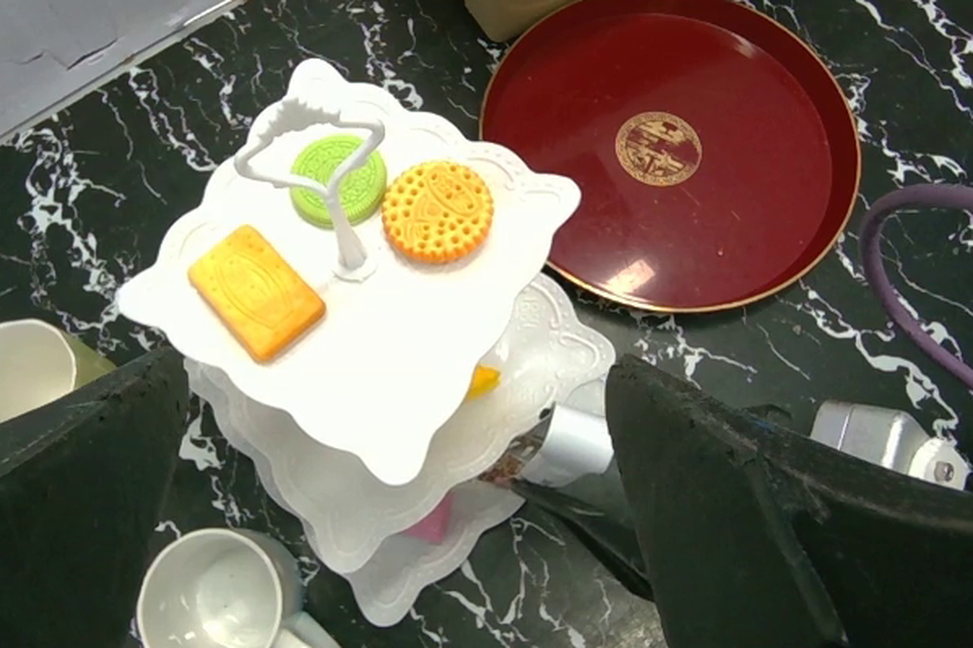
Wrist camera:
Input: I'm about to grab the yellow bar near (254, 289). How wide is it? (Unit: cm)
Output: about 3.6 centimetres
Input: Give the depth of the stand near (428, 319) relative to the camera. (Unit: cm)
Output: about 28.9 centimetres
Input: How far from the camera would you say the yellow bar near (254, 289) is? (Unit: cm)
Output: about 29.3 centimetres
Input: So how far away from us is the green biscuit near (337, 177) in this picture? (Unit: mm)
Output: about 251 millimetres
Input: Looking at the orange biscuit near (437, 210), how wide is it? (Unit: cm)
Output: about 4.7 centimetres
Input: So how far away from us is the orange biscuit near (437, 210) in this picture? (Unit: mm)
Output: about 297 millimetres
